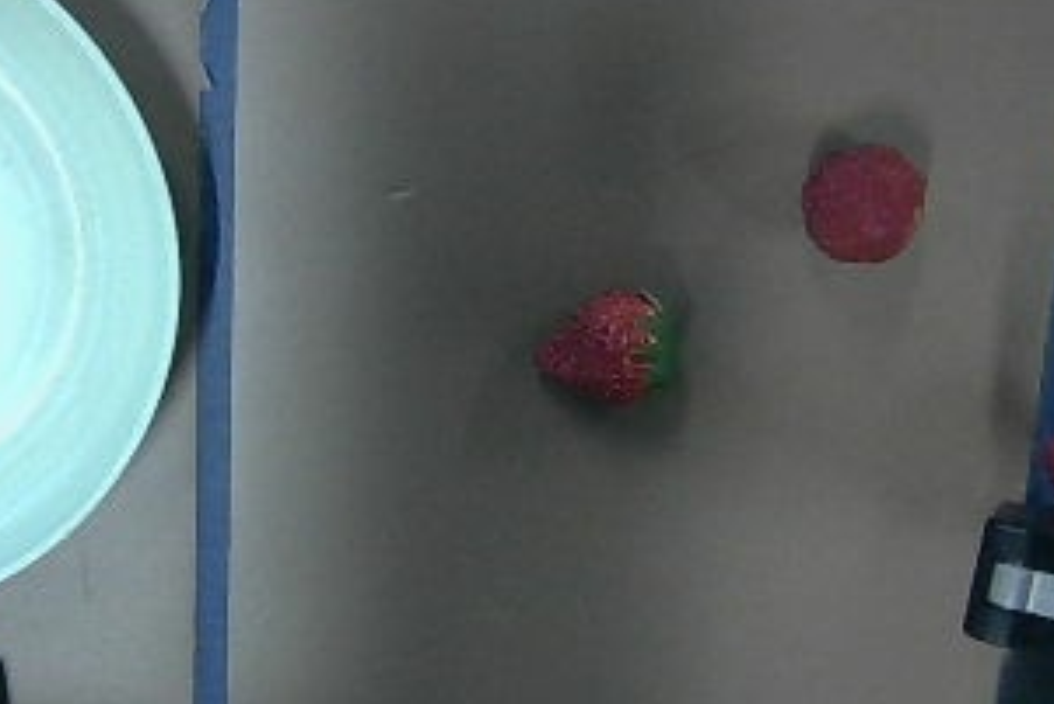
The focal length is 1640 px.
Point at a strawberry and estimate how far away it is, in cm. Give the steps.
Location: (607, 352)
Opposite edges: (541, 346), (674, 346)
Apparent size = 674 - 541 = 133 px
True size ≈ 3.6 cm
Depth = focal length · true size / apparent size = 1640 · 3.6 / 133 = 44.4 cm
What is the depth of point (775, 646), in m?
0.479
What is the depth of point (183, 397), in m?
0.459
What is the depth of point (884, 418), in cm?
46.2
